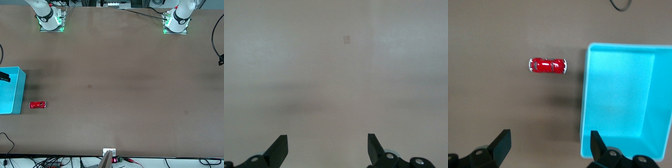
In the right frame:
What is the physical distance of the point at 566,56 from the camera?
43.1 cm

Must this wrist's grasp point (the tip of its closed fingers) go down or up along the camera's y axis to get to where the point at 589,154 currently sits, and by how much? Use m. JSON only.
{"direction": "down", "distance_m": 0.148}

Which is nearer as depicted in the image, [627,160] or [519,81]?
[627,160]

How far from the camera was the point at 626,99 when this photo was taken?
458 millimetres

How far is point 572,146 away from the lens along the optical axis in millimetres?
495

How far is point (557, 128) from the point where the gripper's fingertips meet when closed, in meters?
0.331

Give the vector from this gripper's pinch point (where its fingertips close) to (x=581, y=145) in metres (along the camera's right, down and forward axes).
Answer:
(0.072, 0.119, 0.229)

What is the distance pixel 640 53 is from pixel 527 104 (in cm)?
40.2

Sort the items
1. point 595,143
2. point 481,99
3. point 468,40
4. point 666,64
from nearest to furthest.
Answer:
point 595,143, point 666,64, point 468,40, point 481,99

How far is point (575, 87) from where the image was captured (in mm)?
450

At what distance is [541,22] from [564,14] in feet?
0.242

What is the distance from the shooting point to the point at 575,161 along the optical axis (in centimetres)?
50.9

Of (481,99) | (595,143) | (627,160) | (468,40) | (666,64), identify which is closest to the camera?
(627,160)

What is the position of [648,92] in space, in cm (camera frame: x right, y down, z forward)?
(29.4, 2.6, 45.1)

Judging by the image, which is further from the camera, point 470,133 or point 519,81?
point 470,133

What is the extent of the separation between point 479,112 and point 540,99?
0.733 ft

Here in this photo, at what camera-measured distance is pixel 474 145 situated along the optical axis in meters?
0.499

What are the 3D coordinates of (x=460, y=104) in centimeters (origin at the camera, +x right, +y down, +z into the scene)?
(-34.9, 6.8, 46.6)

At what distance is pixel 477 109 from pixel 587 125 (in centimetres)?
39.2

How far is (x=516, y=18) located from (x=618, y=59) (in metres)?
0.341

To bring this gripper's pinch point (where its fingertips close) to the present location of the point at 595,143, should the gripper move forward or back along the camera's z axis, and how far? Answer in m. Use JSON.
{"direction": "back", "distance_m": 0.038}

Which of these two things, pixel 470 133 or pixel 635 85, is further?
pixel 470 133

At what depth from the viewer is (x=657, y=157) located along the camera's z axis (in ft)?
1.295

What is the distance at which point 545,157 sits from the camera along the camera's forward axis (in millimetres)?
506

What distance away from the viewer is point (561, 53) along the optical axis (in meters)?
0.429

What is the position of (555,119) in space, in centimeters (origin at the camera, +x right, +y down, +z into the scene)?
(-2.1, 12.1, 47.4)

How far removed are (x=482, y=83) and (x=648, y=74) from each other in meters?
0.551
